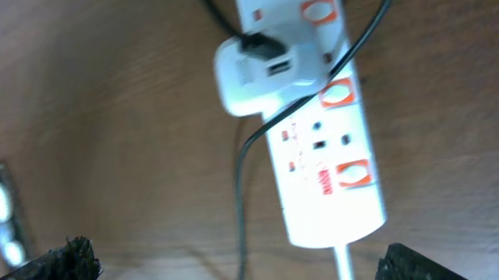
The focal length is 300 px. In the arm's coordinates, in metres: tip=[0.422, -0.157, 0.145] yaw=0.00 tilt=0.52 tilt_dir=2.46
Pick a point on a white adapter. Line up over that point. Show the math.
White adapter: pixel (261, 84)
Going straight down, the gripper lands at: (314, 178)
Error right in the image ≈ -0.027 m
Error up in the image ≈ 0.061 m
Image right, in the arm's axes = (cos(yaw), sin(yaw)) = (cos(0.00), sin(0.00)) = (1.000, 0.000)
Image up, in the arm's axes = (-sin(yaw), cos(yaw)) = (0.000, 1.000)
Move = error right × image right + error up × image up = -0.027 × (1.000, 0.000) + 0.061 × (0.000, 1.000) = (-0.027, 0.061) m
Target = tip + move = (0.422, -0.157) + (-0.027, 0.061) = (0.395, -0.096) m
Distance to move = √((-0.027)² + 0.061²) = 0.067 m
Lined up already (within 0.02 m)? 0.067 ≥ 0.02, so no
